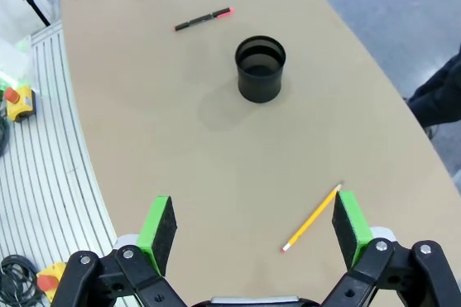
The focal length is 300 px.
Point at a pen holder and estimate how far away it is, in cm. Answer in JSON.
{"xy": [259, 56], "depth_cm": 53.8}
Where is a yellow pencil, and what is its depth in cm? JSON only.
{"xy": [304, 226], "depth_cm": 46.7}
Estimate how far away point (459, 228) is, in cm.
45.2
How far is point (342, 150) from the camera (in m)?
0.52
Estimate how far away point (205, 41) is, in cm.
61.0
